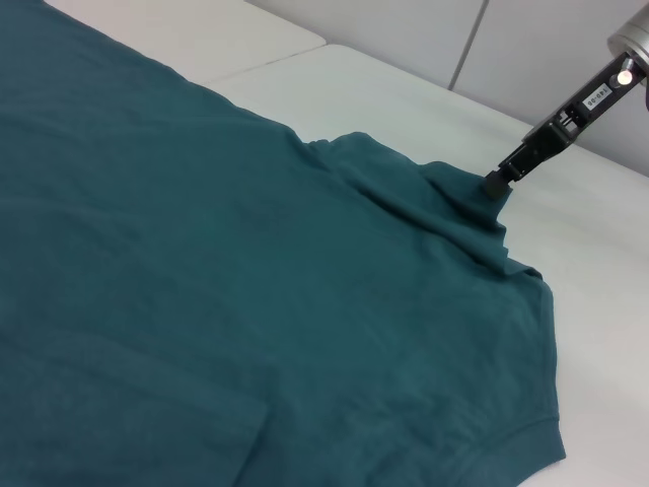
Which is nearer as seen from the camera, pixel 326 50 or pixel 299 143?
pixel 299 143

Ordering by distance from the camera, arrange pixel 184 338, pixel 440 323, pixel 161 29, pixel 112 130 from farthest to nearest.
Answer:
pixel 161 29, pixel 112 130, pixel 440 323, pixel 184 338

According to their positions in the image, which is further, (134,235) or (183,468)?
(134,235)

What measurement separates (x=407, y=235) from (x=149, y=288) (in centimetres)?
21.3

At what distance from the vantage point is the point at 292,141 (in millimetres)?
561

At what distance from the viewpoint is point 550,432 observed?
1.168ft

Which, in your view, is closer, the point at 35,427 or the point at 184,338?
the point at 35,427

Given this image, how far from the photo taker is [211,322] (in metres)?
0.356

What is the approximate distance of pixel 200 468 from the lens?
0.918ft

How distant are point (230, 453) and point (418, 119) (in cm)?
51.1

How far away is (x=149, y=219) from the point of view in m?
0.420

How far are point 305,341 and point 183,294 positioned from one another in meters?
0.078

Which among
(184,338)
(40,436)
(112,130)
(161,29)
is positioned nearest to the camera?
(40,436)

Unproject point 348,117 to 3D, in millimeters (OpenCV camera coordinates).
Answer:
(33, -140, 663)

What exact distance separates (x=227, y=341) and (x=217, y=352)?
0.44 inches

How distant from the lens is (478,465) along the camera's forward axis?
0.323 meters

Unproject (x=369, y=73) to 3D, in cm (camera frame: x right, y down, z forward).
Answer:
(6.7, -22.4, 79.8)

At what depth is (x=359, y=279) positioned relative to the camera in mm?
427

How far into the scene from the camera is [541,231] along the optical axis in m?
0.561

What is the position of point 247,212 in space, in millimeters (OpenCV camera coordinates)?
(-51, -26, 457)

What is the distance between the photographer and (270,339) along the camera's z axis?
1.172 ft

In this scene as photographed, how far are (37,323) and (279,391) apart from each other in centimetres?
13.1

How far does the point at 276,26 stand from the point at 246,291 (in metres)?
0.572
